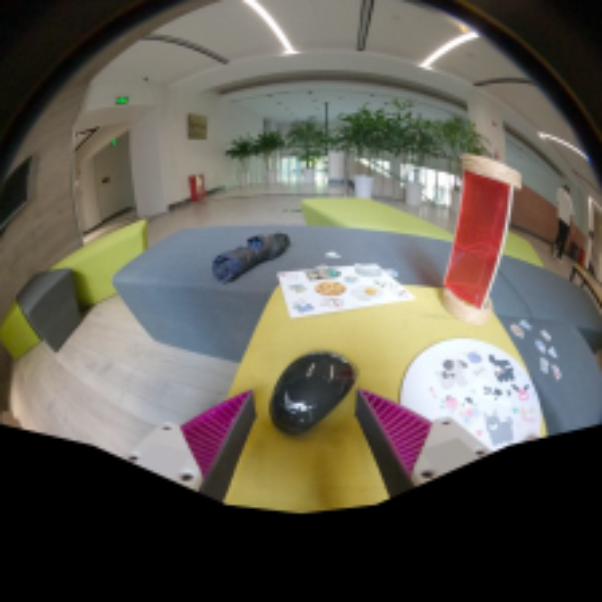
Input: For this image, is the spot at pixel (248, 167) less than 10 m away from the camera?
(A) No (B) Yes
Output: (B) Yes
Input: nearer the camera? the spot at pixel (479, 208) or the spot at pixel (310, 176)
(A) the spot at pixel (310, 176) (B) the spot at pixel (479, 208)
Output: (B) the spot at pixel (479, 208)
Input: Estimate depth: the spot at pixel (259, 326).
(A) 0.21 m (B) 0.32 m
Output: (B) 0.32 m
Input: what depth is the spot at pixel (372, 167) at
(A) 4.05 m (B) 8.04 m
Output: (A) 4.05 m
